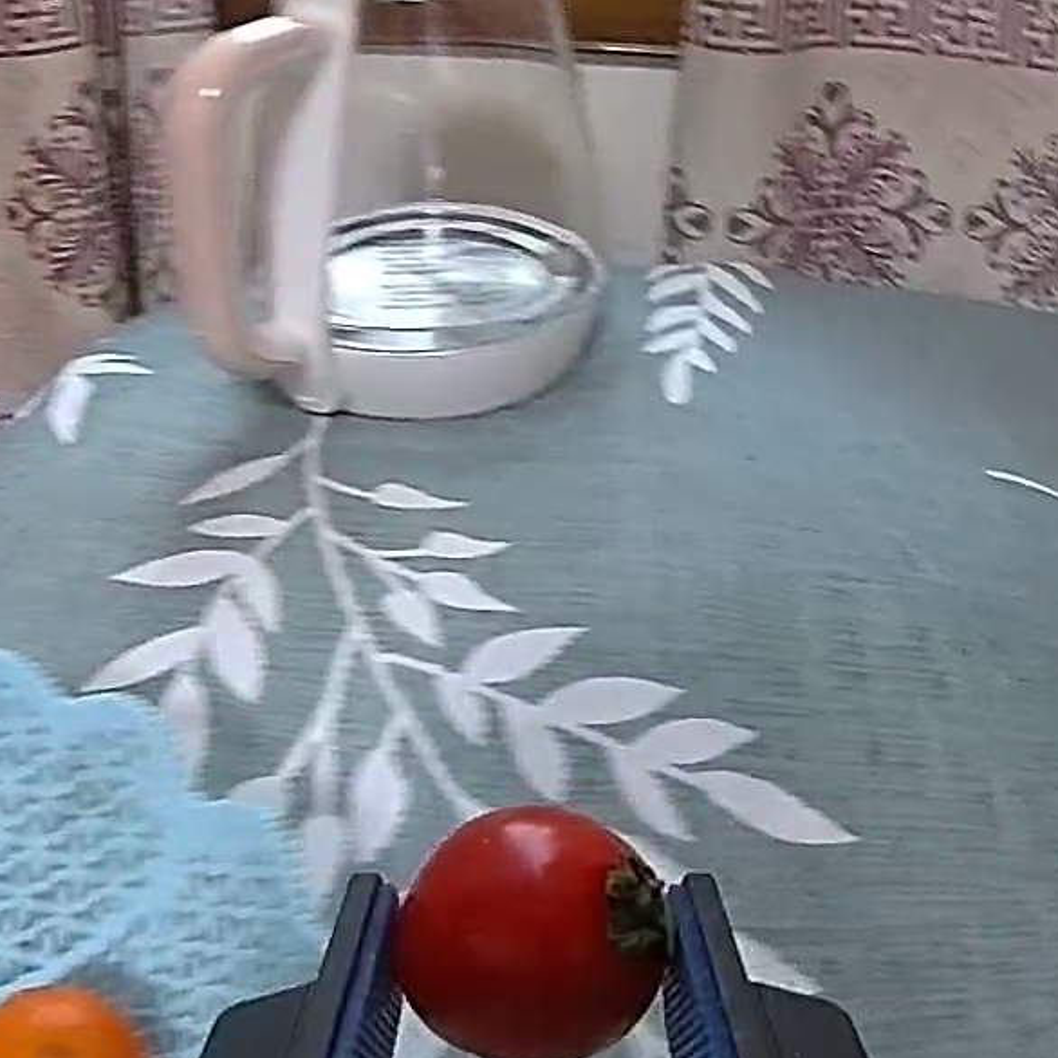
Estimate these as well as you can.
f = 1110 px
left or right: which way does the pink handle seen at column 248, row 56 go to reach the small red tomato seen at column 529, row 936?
right
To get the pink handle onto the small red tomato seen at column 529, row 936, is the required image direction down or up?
down
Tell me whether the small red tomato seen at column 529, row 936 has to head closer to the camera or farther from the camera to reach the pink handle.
farther
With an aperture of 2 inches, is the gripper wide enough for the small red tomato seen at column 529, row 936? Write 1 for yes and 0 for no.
1
